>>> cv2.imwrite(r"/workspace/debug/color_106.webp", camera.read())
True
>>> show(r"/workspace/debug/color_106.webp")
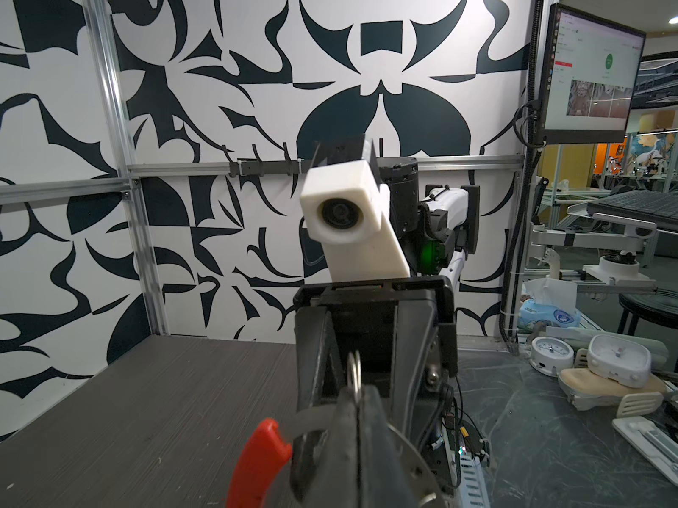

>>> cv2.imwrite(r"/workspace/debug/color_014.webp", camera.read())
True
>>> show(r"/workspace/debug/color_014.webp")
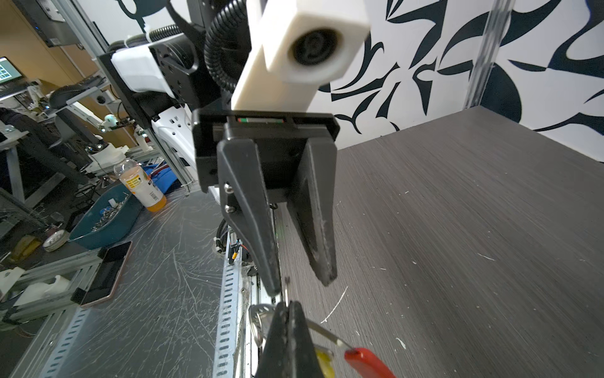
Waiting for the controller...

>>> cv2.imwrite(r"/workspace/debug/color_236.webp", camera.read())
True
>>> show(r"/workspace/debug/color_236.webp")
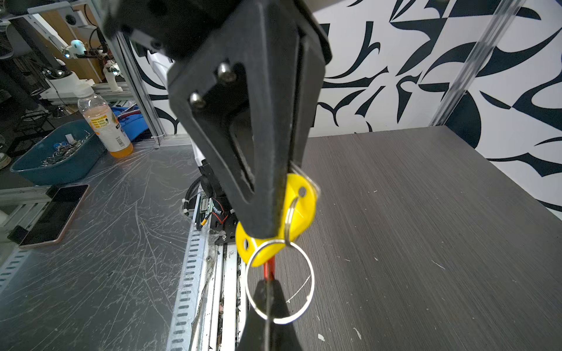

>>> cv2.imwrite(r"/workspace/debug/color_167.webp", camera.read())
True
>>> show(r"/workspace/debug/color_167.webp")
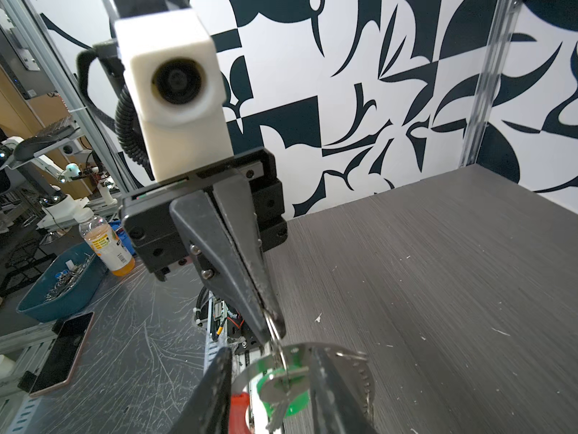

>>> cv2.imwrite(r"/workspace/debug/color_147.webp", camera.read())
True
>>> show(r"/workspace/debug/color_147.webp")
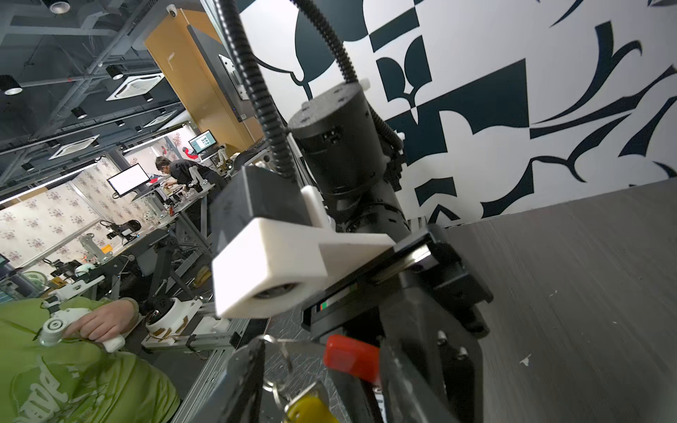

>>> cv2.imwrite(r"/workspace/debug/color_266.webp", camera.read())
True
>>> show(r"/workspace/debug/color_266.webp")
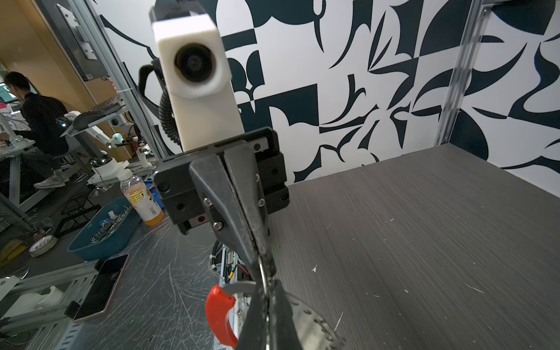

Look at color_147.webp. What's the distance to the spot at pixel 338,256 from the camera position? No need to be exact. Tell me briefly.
Close to 4 inches.
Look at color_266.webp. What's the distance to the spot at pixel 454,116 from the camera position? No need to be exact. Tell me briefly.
Close to 30 inches.
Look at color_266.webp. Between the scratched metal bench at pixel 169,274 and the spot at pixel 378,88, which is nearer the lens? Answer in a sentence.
The scratched metal bench at pixel 169,274 is closer to the camera.
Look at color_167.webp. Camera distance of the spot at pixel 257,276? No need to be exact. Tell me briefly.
That's 4 inches.
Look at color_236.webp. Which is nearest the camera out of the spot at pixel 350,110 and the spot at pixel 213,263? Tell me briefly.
The spot at pixel 213,263 is closer to the camera.
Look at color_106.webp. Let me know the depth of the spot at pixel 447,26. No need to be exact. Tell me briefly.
It's about 23 inches away.
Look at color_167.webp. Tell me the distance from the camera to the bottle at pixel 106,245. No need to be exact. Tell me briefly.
Close to 24 inches.
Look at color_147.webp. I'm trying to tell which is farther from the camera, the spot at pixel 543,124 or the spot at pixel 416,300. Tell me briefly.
That would be the spot at pixel 543,124.
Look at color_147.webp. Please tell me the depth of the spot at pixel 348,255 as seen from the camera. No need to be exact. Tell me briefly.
Approximately 4 inches.
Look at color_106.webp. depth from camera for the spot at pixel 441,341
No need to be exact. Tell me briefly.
It's 7 inches away.
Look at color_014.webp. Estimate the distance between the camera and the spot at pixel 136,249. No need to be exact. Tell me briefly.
Maybe 24 inches.
